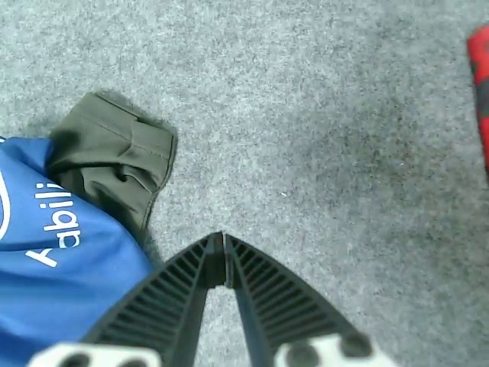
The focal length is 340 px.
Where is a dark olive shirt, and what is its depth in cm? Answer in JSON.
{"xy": [114, 164], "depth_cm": 22.2}
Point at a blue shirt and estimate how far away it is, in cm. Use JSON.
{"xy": [53, 282], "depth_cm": 19.9}
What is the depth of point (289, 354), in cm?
7.0
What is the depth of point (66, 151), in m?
0.23
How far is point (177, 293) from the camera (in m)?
0.10
